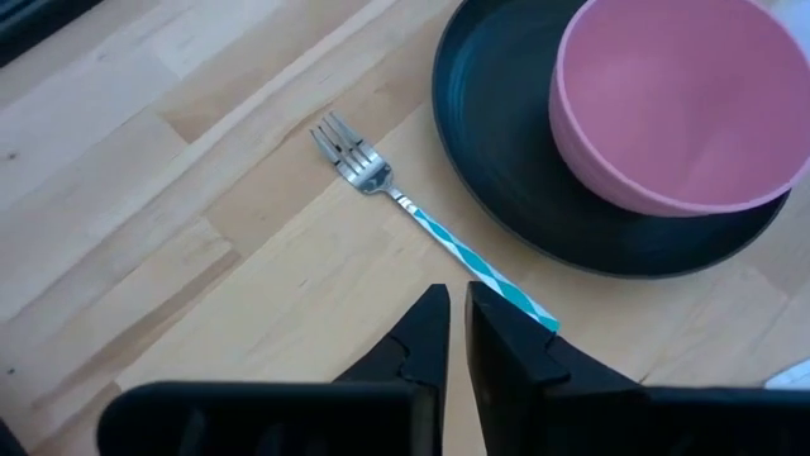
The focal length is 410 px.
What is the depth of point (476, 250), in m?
0.28
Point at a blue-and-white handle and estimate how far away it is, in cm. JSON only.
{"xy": [462, 252], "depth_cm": 27.6}
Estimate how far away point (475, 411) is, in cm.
25.6
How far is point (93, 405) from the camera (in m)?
0.25
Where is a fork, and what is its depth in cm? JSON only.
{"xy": [363, 169], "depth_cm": 28.9}
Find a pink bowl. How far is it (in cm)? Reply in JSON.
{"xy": [679, 105], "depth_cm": 28.5}
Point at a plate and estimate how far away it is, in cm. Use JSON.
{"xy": [496, 55], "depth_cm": 30.6}
